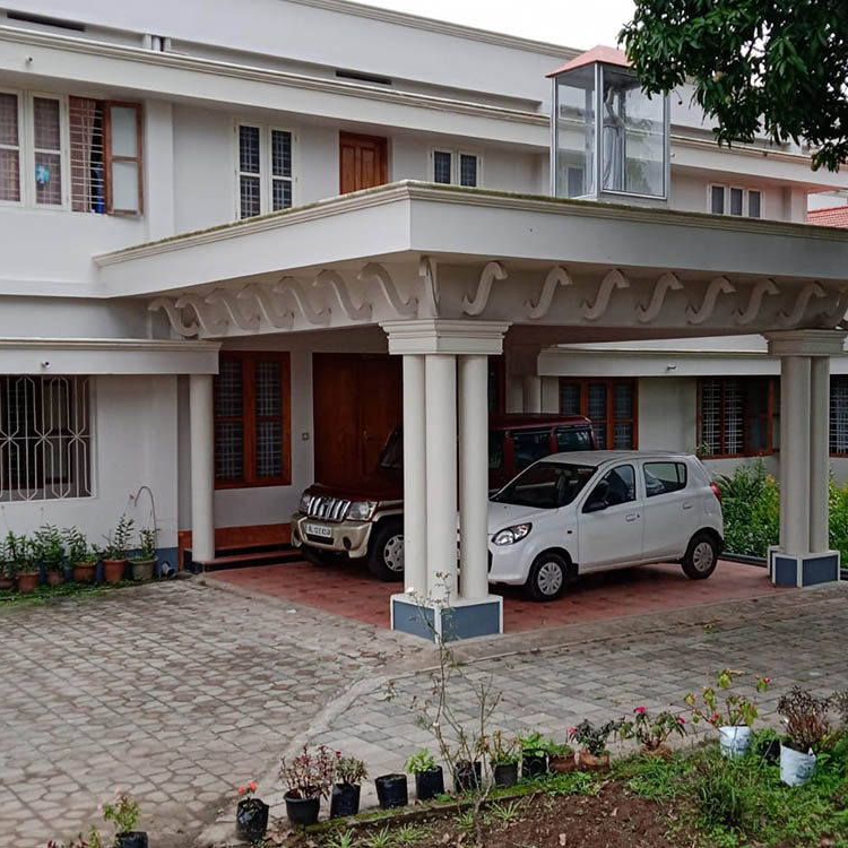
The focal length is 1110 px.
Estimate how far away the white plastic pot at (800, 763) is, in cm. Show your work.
Opposite edges: (792, 747), (792, 787)
Real size ≈ 22.9 cm
Apparent size = 787 − 747 = 40 px
Depth = focal length × real size / apparent size = 1110 × 22.9 / 40 = 635.5 cm
